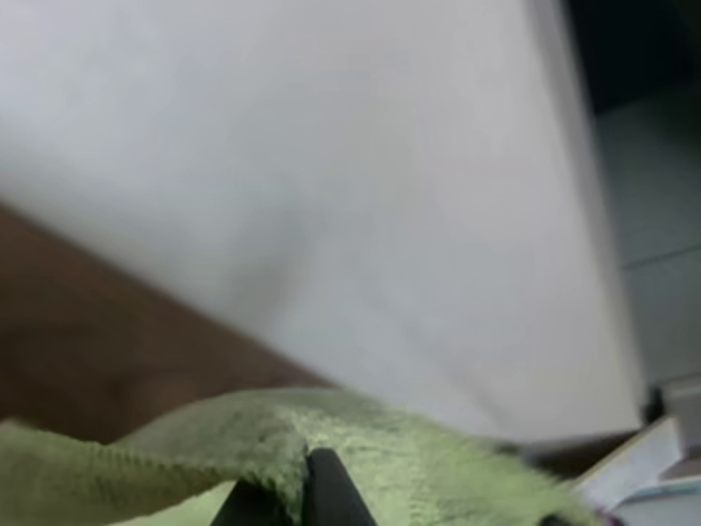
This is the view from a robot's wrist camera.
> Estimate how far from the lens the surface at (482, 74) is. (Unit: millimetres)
449 millimetres
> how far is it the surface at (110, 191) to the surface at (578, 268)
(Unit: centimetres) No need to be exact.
54 centimetres
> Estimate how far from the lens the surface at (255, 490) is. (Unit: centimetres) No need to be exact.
8 centimetres
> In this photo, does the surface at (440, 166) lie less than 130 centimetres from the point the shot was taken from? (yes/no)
yes
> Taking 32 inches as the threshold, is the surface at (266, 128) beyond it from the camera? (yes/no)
no
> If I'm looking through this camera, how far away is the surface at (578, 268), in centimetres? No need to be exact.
75 centimetres
